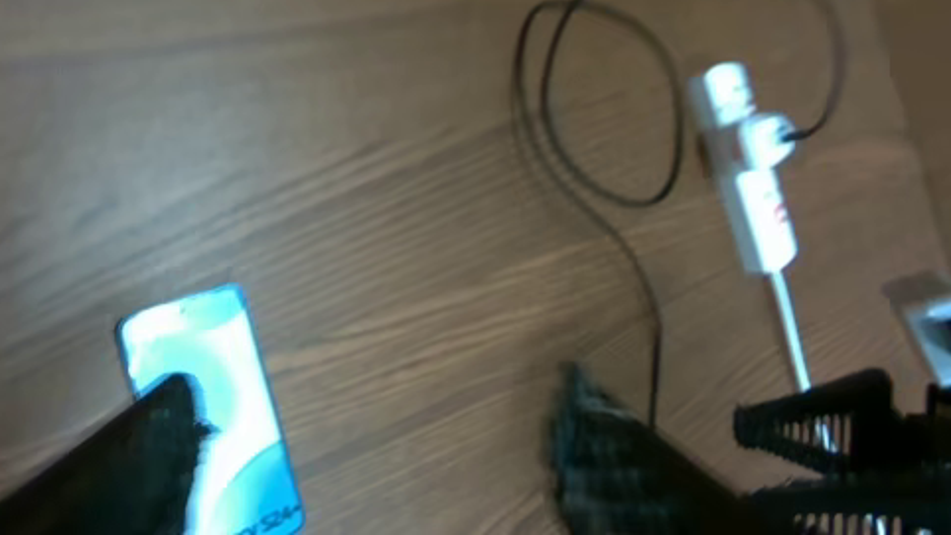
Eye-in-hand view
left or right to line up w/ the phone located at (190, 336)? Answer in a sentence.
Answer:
The side of the gripper that the phone located at (190, 336) is on is the left.
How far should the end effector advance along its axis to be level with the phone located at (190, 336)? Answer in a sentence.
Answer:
Looking down the gripper's axis, the fingertips are behind the phone located at (190, 336) by 23.3cm.
